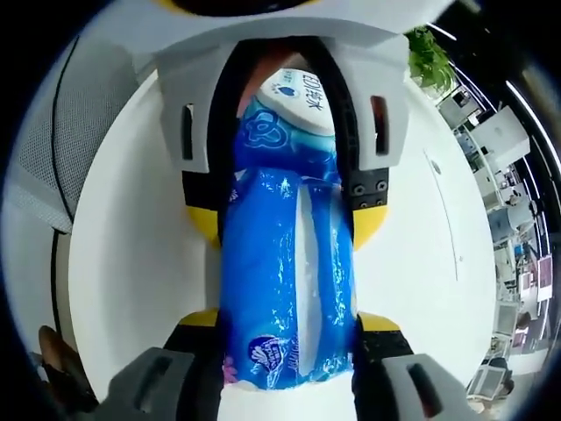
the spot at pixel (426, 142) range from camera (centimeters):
34
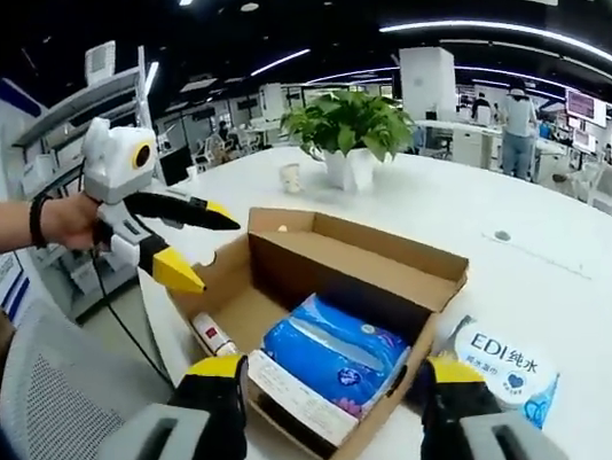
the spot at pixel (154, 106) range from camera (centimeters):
449
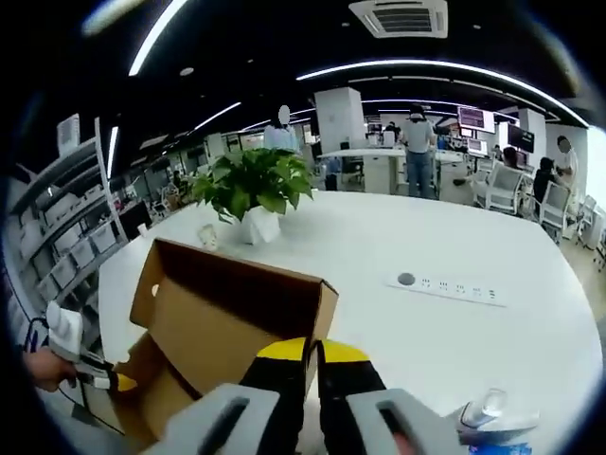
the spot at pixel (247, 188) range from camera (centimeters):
51
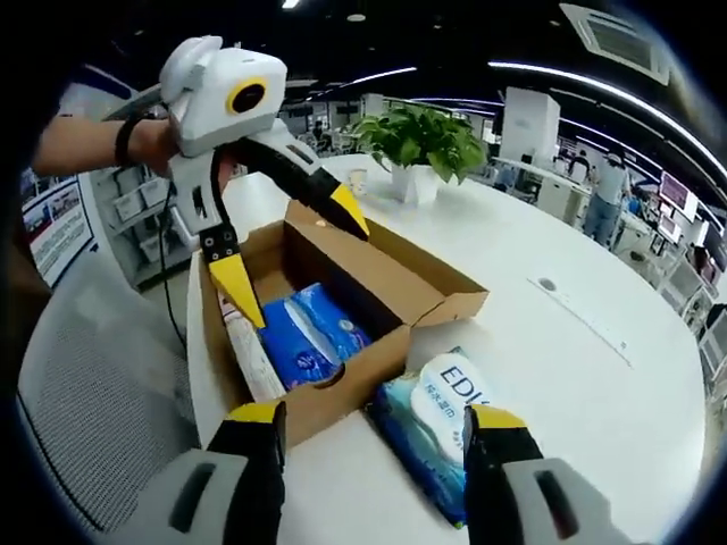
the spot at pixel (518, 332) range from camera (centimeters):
30
